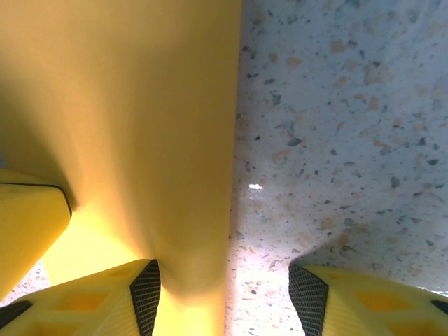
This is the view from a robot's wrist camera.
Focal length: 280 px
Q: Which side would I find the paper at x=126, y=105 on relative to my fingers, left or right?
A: left
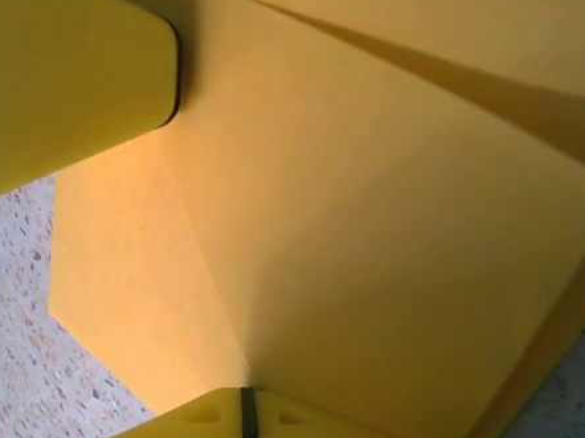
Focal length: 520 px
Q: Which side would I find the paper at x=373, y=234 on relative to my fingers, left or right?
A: right
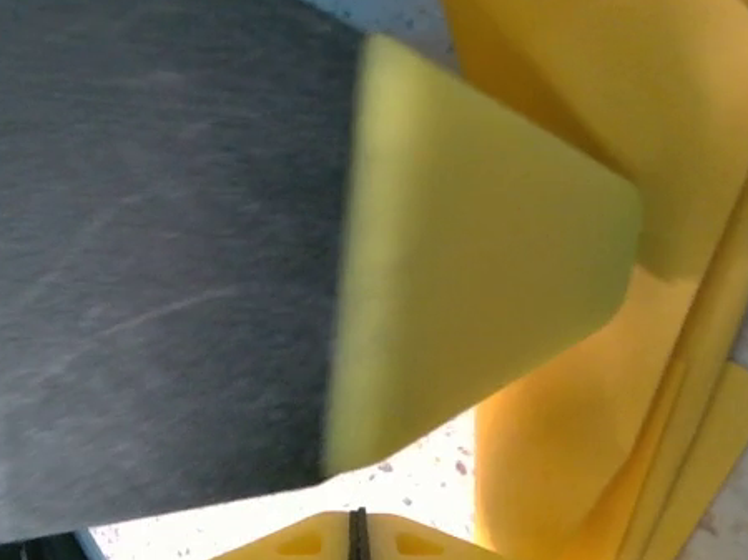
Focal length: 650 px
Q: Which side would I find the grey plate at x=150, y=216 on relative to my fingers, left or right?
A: left
